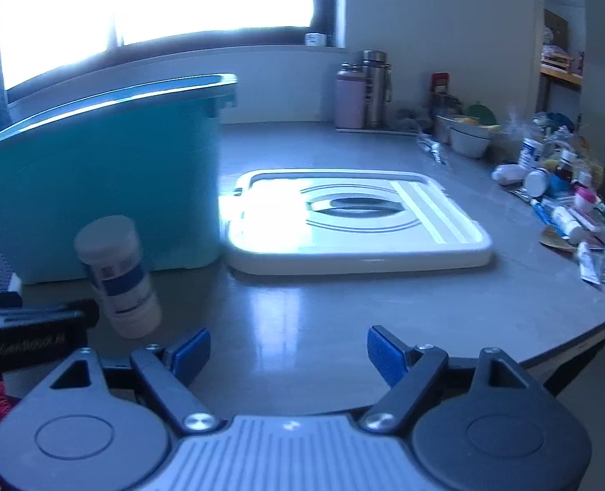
(1) What is the depth separation between the teal bin at column 99, row 175 and the white lid at column 356, row 220, the farther of the two?
Solution: 148 millimeters
(2) What is the depth separation between the surface at column 164, row 443 and the surface at column 323, row 405, the farther of the two?
Solution: 138 millimeters
(3) What is the depth separation between the surface at column 214, row 373 and the surface at column 198, row 52, the farther of the two?
Solution: 509 millimeters
(4) Roughly how far is the white lid at column 356, row 220 from the teal bin at column 99, row 175 in the actual scene?
Solution: 267 millimeters
